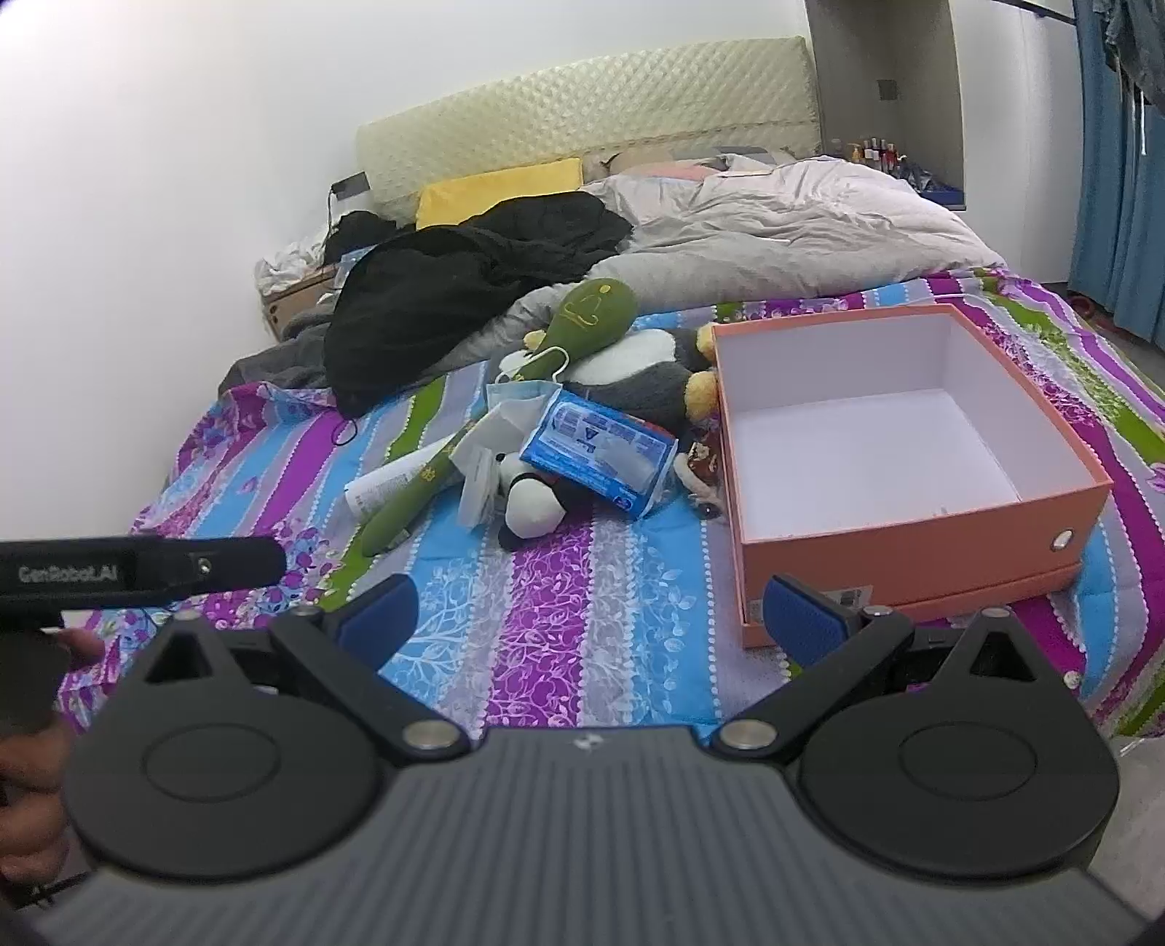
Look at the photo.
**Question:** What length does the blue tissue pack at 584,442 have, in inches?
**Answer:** around 5.6in

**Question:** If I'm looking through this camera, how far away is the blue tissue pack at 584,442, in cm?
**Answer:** around 55.8cm

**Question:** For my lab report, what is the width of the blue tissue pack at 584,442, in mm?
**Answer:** around 87mm

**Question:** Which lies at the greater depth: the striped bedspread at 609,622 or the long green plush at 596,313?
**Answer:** the long green plush

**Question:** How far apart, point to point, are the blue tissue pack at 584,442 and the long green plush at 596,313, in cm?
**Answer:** around 16.1cm

